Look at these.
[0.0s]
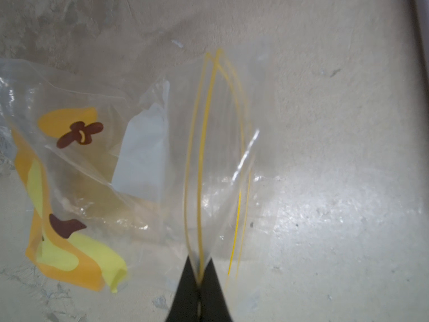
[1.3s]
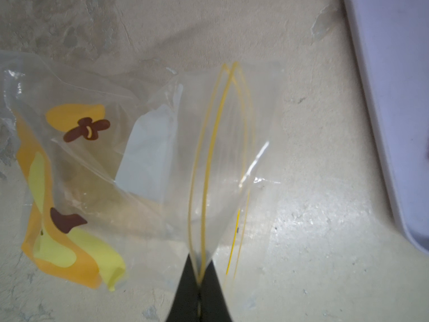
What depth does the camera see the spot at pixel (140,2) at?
0.138 metres
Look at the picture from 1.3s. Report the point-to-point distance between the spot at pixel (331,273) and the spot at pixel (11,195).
0.300 metres
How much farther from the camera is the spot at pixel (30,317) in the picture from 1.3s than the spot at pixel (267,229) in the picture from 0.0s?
0.049 metres
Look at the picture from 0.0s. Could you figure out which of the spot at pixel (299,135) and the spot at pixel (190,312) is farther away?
The spot at pixel (299,135)
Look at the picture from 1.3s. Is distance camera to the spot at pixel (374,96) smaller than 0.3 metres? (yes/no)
Yes
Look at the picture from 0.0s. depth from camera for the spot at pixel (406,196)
0.127 metres
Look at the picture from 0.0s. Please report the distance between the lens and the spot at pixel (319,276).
0.150 metres
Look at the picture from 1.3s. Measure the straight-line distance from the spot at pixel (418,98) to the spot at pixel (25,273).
0.373 metres
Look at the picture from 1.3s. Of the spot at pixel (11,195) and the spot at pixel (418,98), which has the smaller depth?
The spot at pixel (418,98)
